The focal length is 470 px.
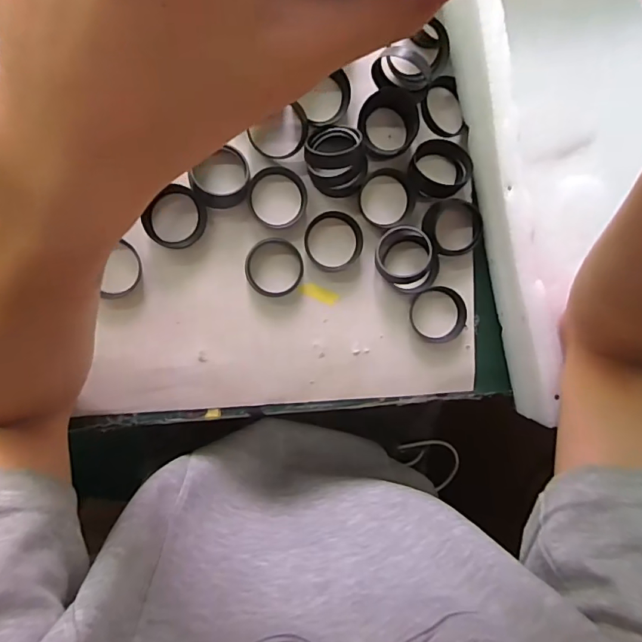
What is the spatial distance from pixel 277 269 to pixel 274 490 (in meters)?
0.21

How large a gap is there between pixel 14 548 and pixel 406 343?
277 mm

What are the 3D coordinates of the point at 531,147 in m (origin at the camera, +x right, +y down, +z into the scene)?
(0.149, -0.124, 0.335)

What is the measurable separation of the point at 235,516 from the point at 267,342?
148 mm

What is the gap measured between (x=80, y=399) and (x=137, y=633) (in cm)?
15.8

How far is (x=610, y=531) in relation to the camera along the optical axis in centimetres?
26.3

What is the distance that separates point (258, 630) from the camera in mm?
314

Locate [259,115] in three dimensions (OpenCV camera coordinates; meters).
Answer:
(-0.017, -0.057, 0.130)

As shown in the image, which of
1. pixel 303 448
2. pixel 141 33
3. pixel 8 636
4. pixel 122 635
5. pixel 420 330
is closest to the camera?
pixel 141 33

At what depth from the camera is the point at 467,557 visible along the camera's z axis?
1.029ft

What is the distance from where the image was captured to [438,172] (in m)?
0.37

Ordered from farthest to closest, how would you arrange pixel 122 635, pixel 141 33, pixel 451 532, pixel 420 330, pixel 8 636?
1. pixel 420 330
2. pixel 451 532
3. pixel 122 635
4. pixel 8 636
5. pixel 141 33

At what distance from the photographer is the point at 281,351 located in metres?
0.36

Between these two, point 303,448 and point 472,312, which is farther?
point 303,448

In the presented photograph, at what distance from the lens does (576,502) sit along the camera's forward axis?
283 millimetres

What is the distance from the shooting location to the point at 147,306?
34.9cm

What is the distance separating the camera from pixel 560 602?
25.2cm

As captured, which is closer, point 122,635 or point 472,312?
point 122,635

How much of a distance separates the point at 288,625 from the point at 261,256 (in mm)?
258

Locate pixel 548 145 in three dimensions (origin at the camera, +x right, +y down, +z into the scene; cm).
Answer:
(16.5, -12.7, 34.3)

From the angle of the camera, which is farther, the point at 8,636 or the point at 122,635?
the point at 122,635

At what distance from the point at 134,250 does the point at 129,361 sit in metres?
0.08

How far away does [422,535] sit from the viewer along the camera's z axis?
349 millimetres
